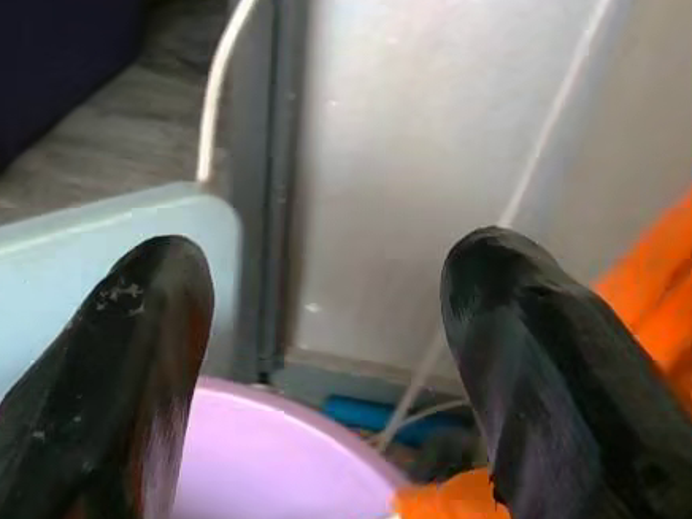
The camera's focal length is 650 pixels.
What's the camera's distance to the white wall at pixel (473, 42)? Approximately 71cm.
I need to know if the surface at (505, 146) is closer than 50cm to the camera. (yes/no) No.
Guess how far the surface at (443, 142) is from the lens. Approximately 79cm.
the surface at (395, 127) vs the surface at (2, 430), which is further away The surface at (395, 127).
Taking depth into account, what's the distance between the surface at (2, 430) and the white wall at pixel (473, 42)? Approximately 72cm.
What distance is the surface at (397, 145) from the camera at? Approximately 80cm.
